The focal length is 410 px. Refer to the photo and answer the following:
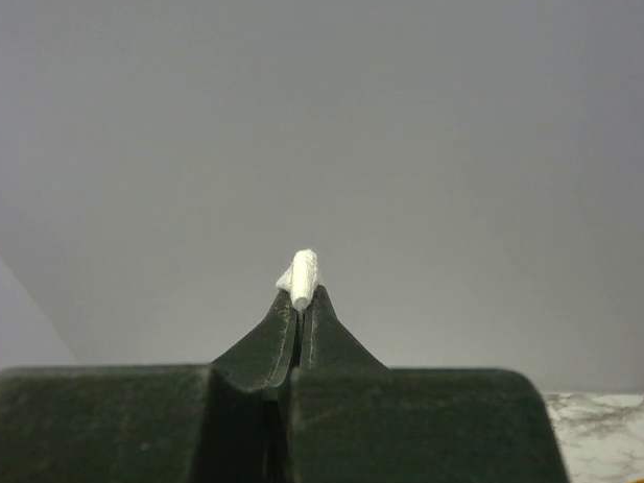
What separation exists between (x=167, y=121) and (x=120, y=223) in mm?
226

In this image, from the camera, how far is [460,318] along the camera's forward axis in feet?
2.206

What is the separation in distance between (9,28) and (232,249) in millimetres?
440

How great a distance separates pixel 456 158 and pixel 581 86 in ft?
0.515

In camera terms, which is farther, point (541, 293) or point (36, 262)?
point (36, 262)

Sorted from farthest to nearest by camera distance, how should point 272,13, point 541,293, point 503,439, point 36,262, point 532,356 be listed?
1. point 36,262
2. point 532,356
3. point 541,293
4. point 272,13
5. point 503,439

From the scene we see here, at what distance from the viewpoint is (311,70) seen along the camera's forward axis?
51.7cm

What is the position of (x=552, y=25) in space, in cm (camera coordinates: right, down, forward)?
(25.1, -23.5, 44.0)

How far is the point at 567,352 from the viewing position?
2.179ft

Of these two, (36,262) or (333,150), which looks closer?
(333,150)

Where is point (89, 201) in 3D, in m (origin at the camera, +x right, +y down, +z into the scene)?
(-0.402, -0.069, 0.701)

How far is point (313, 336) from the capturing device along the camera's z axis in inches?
3.76

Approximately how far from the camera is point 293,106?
0.546m

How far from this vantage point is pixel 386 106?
0.521 meters

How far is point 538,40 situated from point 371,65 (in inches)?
7.34

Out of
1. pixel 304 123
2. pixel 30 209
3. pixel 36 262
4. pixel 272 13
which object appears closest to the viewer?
pixel 272 13

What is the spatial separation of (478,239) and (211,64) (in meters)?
0.442

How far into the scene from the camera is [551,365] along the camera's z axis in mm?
684

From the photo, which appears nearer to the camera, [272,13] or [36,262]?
[272,13]

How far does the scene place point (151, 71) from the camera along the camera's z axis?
0.559 m

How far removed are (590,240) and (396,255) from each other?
26.7cm

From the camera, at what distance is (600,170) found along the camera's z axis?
508mm

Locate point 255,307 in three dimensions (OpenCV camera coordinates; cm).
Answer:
(-12.3, 12.1, 75.3)
